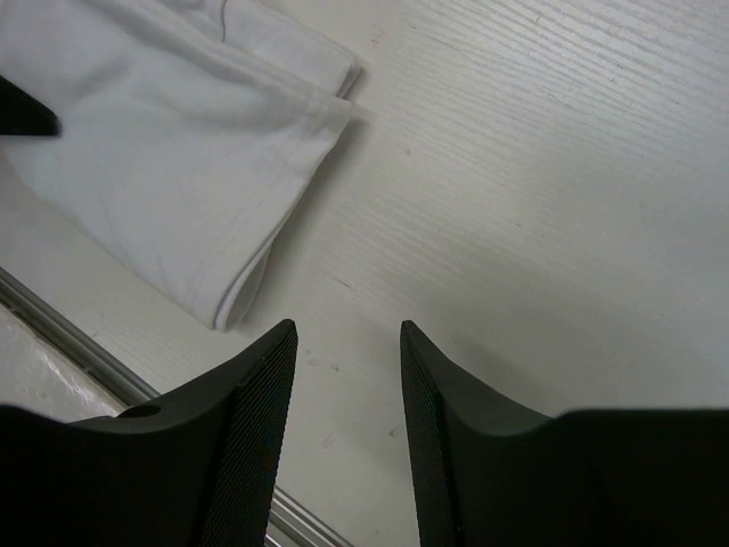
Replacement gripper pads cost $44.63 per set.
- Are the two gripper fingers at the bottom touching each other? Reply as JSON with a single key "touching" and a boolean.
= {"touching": false}
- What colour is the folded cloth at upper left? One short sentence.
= The cloth is white.
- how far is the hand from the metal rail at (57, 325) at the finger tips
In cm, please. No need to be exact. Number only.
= 33
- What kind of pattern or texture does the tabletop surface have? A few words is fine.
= fine, wood-grain-like streaks
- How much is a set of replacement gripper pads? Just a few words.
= $44.63 per set
